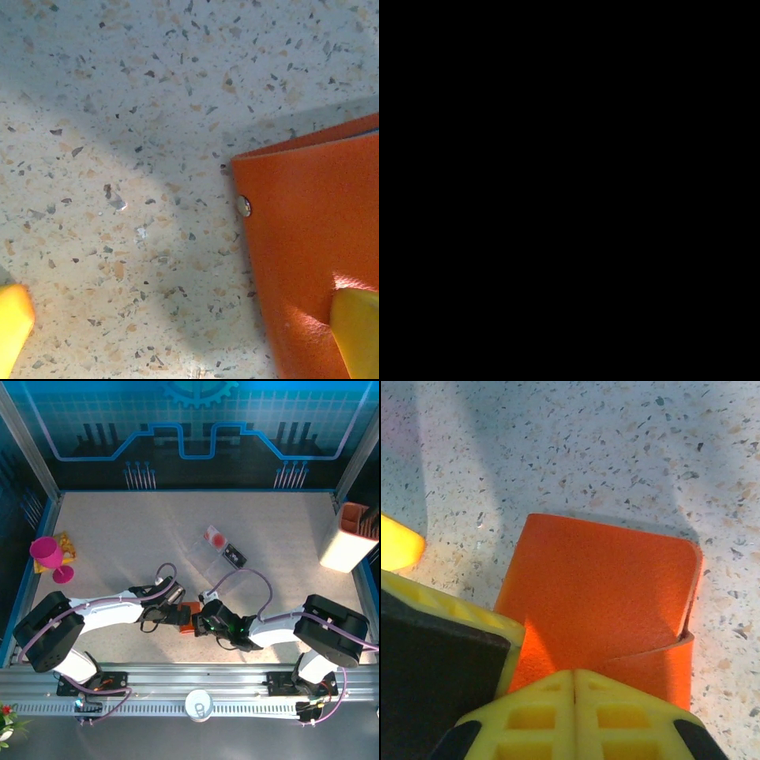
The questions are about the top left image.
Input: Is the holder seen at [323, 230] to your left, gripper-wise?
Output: No.
